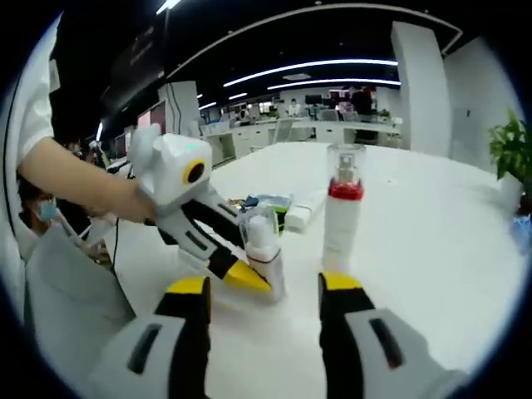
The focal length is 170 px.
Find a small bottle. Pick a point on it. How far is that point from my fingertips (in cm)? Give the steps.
Where the fingertips would meet: pixel (278, 269), depth ≈ 12.8 cm
Small bottle: pixel (259, 229), depth ≈ 13.7 cm
Forward = object depth - fingertip depth = 13.7 - 12.8 = 0.9 cm
Right of the fingertips ≈ -1.5 cm
Down from the fingertips ≈ -3.1 cm
Straight-line distance = sqrt(forward^2 + right^2 + down^2) = sqrt(0.9^2 + (-1.5)^2 + (-3.1)^2) = 3.6 cm
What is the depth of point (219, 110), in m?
4.956
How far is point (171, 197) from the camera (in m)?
0.141
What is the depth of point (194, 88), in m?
3.950
